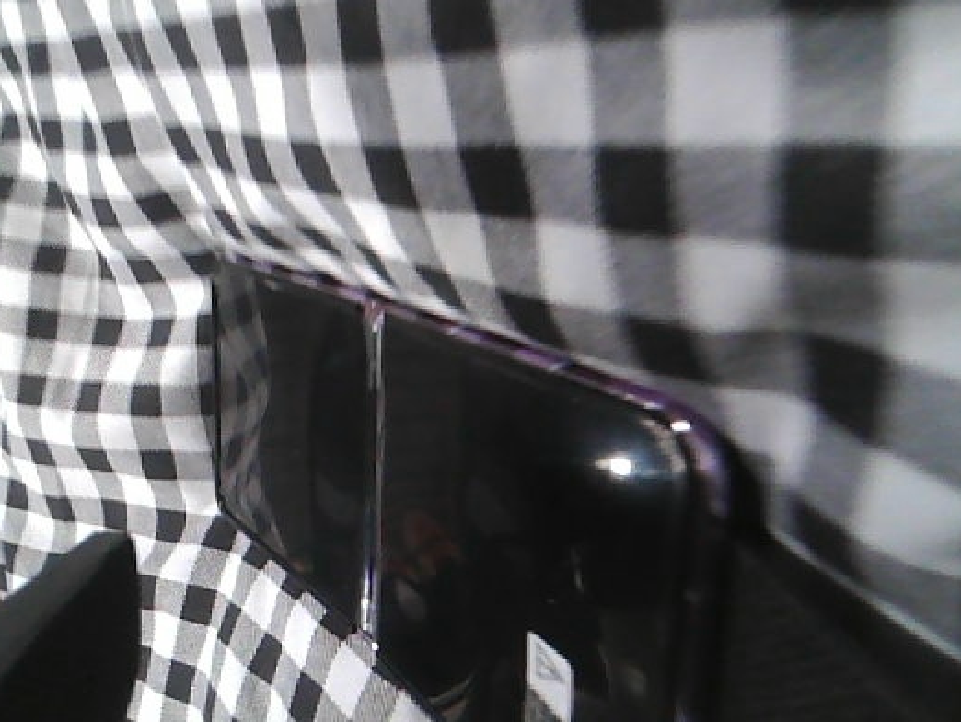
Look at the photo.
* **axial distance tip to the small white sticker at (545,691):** 1 centimeter
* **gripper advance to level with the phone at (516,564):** 2 centimeters
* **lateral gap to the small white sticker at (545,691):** 2 centimeters right
